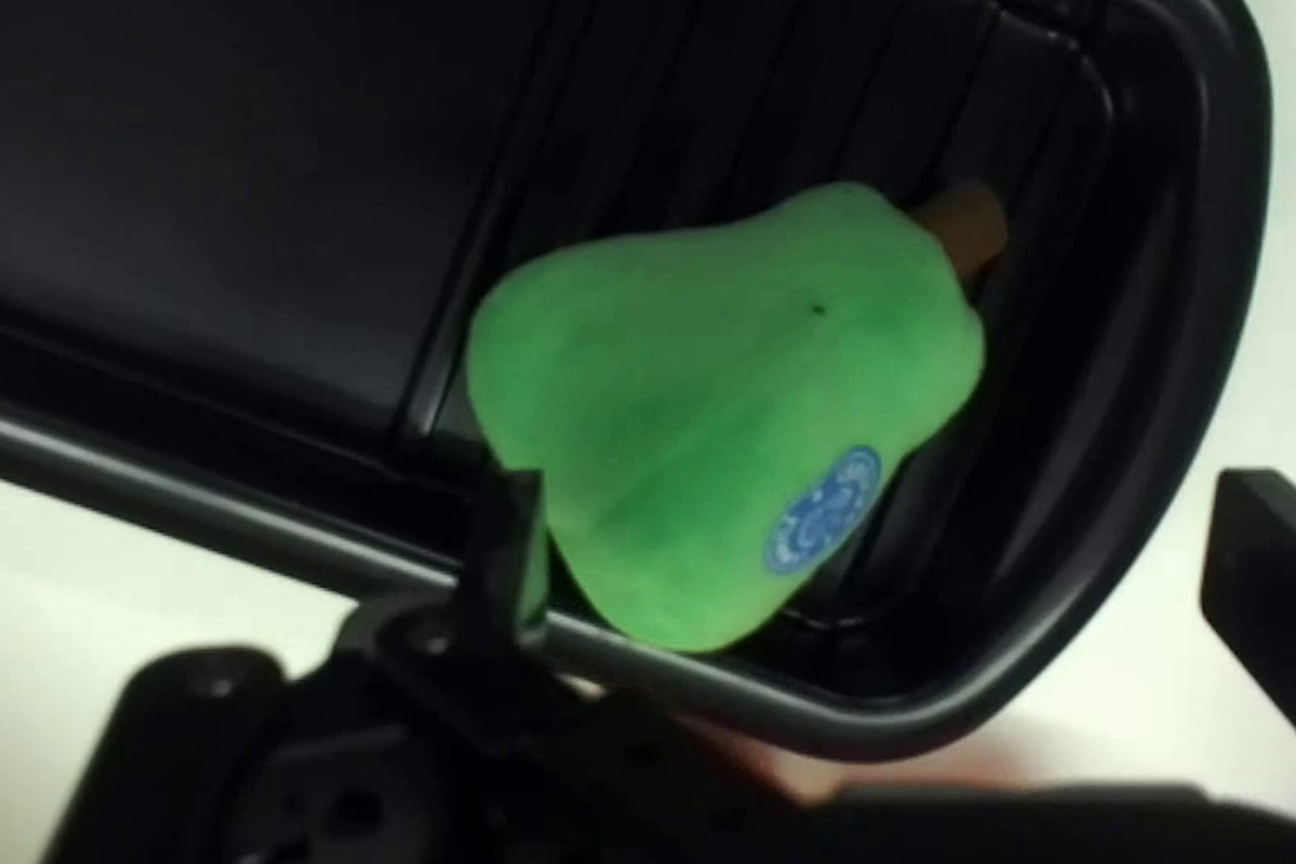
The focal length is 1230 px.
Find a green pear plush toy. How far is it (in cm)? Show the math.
Position in the image: (719, 369)
Endpoints: (717, 227), (802, 581)
Size in pixels = √((802 − 717)² + (581 − 227)²) = 364 px
True size ≈ 5.8 cm
Distance from the camera = focal length × true size ÷ size in pixels = 1230 × 5.8 ÷ 364 = 19.6 cm
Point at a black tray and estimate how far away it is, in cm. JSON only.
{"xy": [191, 42], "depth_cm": 22.2}
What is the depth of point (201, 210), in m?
0.227
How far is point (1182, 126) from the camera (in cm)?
20.9
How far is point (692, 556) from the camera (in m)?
0.181
